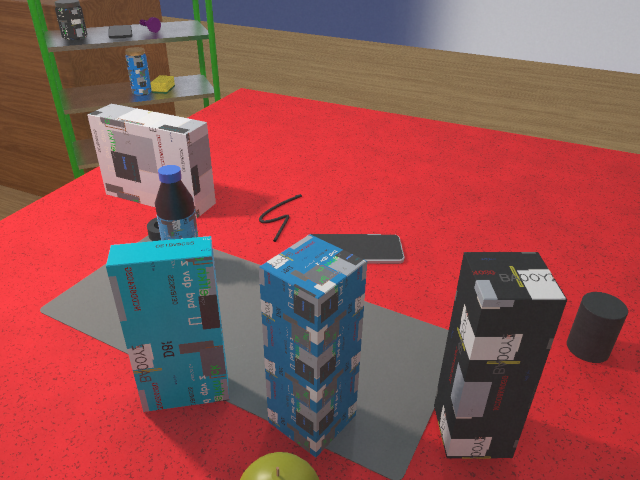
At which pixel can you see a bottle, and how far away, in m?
[174, 206], 0.740 m

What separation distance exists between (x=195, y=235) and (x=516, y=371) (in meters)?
0.483

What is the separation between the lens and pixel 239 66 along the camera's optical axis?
4.316 m

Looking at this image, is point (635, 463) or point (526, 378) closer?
point (526, 378)

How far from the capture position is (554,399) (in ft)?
2.035

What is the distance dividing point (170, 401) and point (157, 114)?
1.714 feet

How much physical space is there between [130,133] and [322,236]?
0.363m

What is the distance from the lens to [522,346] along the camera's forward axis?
0.466 metres

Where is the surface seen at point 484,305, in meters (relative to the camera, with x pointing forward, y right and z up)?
(0.439, 0.133, -0.053)

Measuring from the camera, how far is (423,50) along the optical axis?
15.708 ft

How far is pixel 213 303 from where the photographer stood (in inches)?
20.92

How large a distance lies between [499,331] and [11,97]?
2.404 metres

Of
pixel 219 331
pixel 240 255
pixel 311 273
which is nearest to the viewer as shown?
pixel 311 273

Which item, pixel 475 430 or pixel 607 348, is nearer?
pixel 475 430

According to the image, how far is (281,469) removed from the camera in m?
0.464

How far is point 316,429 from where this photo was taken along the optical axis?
527 mm

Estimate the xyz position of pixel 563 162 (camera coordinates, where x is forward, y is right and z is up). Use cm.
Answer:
(114.5, 51.5, 16.4)

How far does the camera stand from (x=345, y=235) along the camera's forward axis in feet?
2.905
